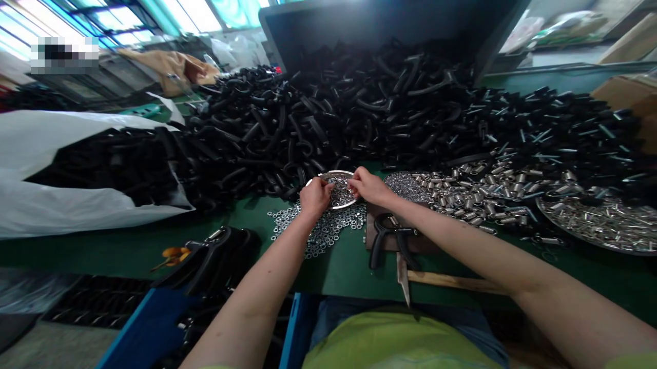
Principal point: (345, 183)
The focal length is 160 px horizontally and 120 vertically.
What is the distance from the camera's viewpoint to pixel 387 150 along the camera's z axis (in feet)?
1.631

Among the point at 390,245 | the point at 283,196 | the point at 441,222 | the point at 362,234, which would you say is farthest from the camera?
the point at 283,196

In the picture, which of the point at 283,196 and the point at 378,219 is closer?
the point at 378,219

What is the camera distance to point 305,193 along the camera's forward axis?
0.363 meters

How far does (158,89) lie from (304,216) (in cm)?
234.8

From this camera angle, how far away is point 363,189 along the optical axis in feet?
1.031

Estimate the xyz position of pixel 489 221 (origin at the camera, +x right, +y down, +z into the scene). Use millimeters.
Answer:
(332, 116, 369)

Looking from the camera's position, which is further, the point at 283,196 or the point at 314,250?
the point at 283,196

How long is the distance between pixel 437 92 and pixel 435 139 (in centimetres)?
13.8

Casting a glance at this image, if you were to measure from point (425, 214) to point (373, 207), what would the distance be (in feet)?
0.521

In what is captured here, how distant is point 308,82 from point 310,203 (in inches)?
18.60

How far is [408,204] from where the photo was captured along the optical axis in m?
0.277

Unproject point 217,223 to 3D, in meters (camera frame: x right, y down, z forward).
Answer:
(-0.372, 0.152, 0.464)

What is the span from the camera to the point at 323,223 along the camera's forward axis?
0.398 metres

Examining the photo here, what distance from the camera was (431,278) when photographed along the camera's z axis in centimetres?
29.7

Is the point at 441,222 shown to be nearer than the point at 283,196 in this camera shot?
Yes

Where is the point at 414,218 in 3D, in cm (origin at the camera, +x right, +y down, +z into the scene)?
(11.5, 7.6, 26.5)

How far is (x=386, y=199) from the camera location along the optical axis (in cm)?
29.2

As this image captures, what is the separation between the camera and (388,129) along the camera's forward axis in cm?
40.5

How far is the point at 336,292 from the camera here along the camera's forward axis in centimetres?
30.7

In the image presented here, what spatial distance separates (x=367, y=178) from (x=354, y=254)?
0.225m

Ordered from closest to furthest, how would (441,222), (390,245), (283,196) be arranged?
1. (441,222)
2. (390,245)
3. (283,196)

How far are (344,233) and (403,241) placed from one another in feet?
0.445
